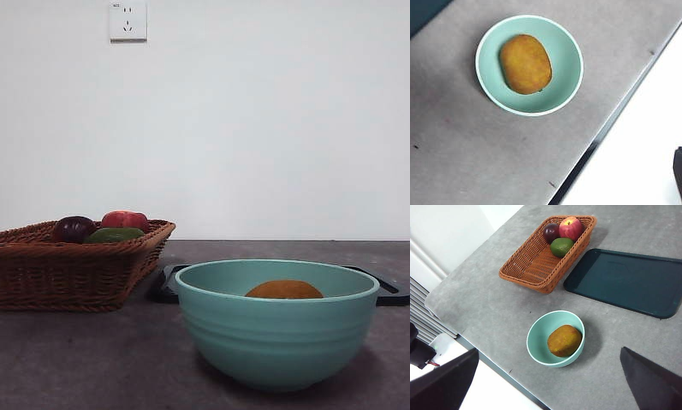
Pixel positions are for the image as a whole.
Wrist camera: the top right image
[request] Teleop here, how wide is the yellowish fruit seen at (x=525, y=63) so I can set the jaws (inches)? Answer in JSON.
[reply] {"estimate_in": 2.3}
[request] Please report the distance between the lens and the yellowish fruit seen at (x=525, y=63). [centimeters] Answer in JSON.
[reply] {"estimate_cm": 42.8}
